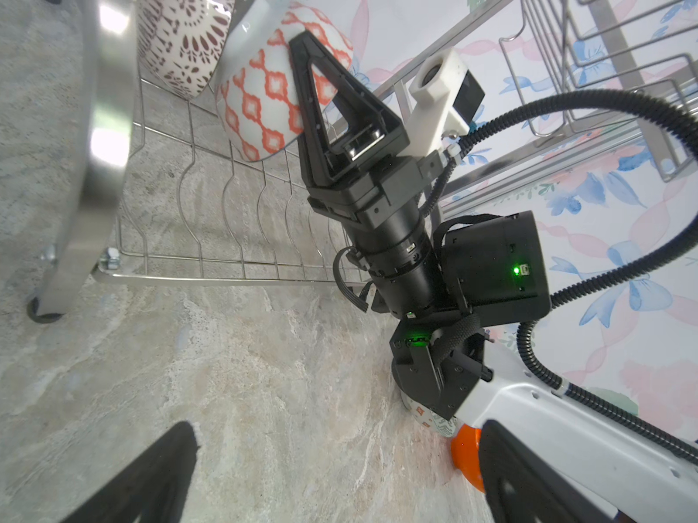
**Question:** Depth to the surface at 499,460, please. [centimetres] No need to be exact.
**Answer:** 8 cm

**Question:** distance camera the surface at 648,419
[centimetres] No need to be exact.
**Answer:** 58 cm

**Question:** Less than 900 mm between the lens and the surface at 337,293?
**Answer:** Yes

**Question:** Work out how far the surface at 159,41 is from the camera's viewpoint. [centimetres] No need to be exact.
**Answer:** 17 cm

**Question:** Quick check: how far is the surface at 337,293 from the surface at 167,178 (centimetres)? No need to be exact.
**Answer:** 23 cm

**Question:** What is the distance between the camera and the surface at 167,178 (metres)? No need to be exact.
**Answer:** 0.25 m

